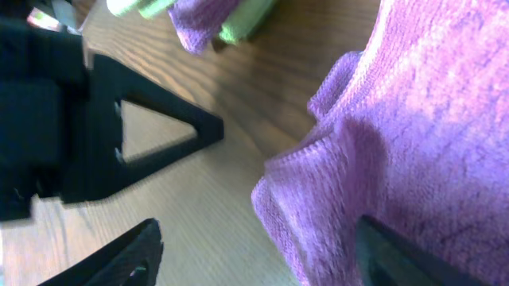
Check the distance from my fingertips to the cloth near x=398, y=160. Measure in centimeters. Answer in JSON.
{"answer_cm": 7.9}
